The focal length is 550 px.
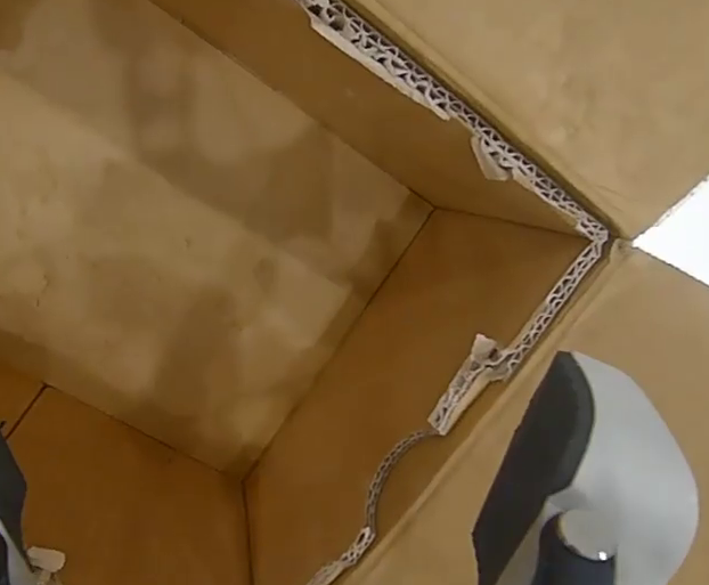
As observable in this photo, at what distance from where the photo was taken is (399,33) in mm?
170

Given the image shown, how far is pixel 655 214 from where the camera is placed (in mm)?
197

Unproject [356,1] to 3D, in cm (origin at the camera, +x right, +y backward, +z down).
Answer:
(-0.1, -16.5, -8.3)

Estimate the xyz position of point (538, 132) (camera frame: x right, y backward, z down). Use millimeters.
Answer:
(56, -186, -49)

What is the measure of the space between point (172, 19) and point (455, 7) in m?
0.186

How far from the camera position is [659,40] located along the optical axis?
176 millimetres

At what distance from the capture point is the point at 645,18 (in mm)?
173

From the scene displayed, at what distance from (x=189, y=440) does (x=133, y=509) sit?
76mm

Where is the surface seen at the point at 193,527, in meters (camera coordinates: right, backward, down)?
(-0.092, -0.291, 0.134)

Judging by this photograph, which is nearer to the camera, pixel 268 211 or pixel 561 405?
pixel 561 405

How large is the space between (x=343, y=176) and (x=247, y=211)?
0.060 metres

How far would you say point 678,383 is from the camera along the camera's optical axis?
198mm

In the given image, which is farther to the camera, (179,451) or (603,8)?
(179,451)

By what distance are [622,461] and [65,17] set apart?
1.042 feet

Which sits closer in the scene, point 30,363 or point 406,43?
point 406,43

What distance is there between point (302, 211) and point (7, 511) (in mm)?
257

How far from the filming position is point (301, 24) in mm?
185

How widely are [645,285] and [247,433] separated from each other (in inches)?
9.89

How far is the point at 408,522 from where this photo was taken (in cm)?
21.5

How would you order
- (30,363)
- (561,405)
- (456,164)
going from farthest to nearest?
(30,363) → (456,164) → (561,405)

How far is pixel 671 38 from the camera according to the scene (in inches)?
6.93

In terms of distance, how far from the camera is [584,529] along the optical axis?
0.250 ft

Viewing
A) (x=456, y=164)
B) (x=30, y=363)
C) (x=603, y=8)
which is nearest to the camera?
(x=603, y=8)
